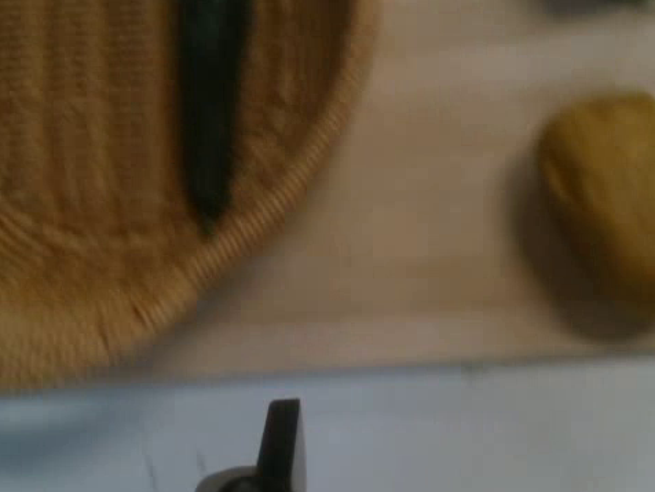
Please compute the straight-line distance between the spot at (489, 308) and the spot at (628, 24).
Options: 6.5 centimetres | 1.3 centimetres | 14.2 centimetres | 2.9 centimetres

14.2 centimetres

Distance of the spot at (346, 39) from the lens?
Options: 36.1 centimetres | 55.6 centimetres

36.1 centimetres

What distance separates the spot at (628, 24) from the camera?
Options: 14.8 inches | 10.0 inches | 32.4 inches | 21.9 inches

14.8 inches

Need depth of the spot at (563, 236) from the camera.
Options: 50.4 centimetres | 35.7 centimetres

35.7 centimetres

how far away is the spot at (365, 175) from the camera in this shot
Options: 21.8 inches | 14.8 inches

14.8 inches

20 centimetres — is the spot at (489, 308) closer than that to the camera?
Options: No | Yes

No

